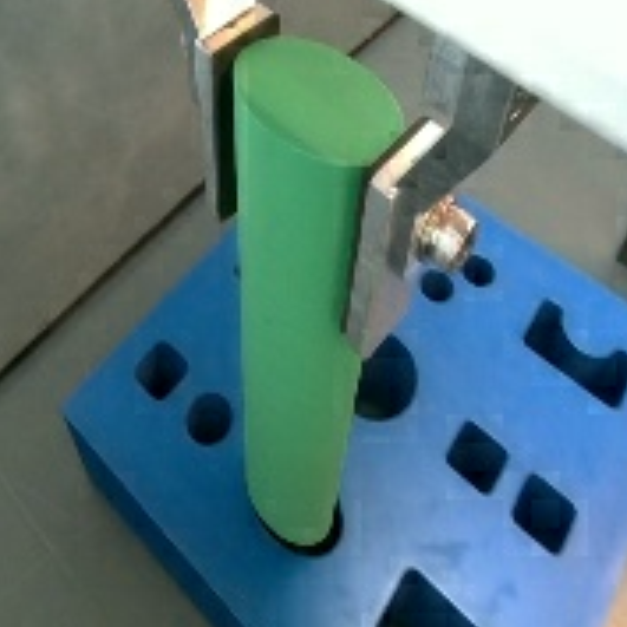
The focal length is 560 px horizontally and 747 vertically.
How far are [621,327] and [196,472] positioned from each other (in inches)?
8.83

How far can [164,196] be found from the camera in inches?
15.07

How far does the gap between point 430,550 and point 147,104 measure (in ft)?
0.926

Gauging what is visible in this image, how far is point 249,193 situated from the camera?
136 mm

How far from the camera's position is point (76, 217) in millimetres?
343

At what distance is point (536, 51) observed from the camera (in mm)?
74

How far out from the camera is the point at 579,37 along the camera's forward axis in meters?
0.071

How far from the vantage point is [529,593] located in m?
0.226

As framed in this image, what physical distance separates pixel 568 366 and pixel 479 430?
0.069 m

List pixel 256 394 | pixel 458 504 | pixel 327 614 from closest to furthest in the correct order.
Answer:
pixel 256 394 → pixel 327 614 → pixel 458 504

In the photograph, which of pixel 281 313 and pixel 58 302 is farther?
pixel 58 302

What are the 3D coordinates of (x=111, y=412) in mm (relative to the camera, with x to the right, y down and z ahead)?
(-95, 35, 253)

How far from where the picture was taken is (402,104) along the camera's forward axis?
47.5 centimetres

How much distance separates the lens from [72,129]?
1.123 ft

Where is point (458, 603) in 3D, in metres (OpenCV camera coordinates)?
(0.058, 0.087, 0.221)

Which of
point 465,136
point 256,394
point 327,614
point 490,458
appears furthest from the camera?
point 490,458

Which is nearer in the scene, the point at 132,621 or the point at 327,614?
the point at 327,614

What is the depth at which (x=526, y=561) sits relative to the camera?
23.2 cm

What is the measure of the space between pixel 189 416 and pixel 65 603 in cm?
9.3

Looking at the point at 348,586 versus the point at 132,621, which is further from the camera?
the point at 132,621

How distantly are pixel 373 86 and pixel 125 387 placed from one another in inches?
6.90

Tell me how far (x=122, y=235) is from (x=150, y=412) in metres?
0.139

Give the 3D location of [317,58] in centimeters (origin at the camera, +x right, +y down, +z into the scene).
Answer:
(0.1, -4.7, 14.0)
